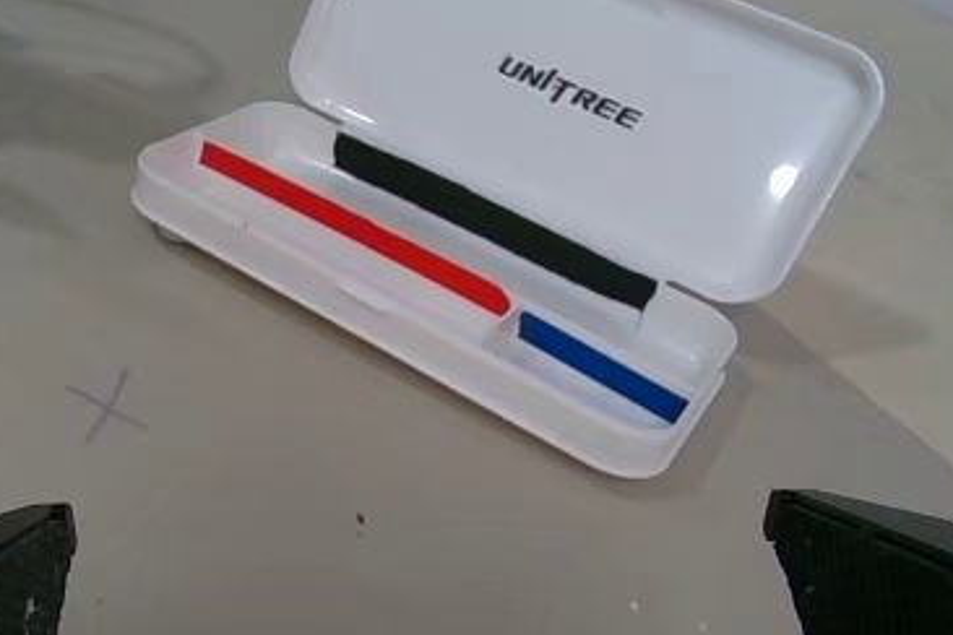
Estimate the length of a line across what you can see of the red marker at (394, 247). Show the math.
Real size ≈ 12.3 cm
Edge pixels: (201, 149), (512, 307)
Apparent size = √((512 − 201)² + (307 − 149)²) = 349 px
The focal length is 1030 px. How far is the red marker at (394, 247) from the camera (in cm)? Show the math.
Depth = focal length × real size / apparent size = 1030 × 12.3 / 349 = 36.3 cm
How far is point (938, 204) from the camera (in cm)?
46.7
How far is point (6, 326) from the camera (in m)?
0.301
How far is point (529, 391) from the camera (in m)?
0.289
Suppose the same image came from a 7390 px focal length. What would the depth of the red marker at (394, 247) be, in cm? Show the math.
Depth = focal length × real size / apparent size = 7390 × 12.3 / 349 = 260.4 cm
